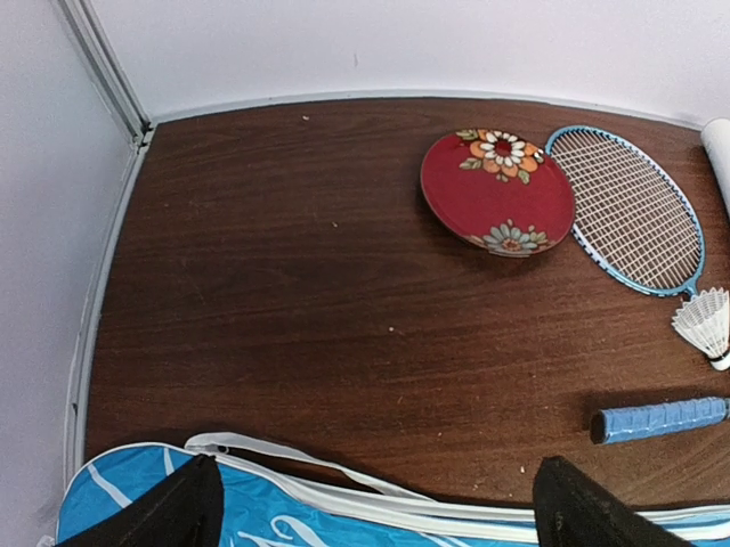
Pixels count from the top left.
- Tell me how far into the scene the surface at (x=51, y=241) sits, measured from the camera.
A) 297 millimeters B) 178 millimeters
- A
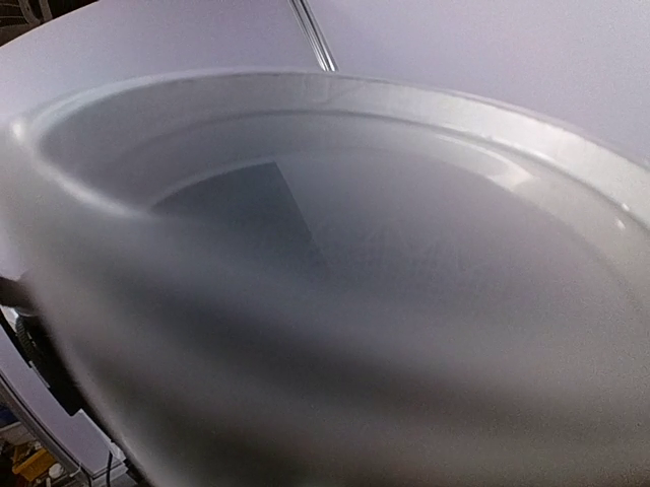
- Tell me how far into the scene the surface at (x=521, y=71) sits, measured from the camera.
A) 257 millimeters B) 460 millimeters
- B
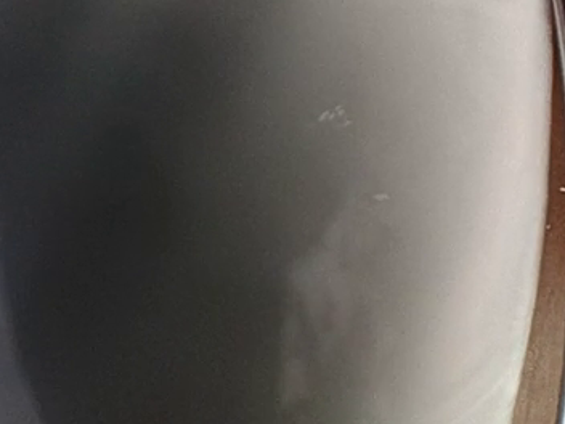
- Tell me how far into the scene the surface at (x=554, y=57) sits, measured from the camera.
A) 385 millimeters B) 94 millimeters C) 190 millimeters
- A
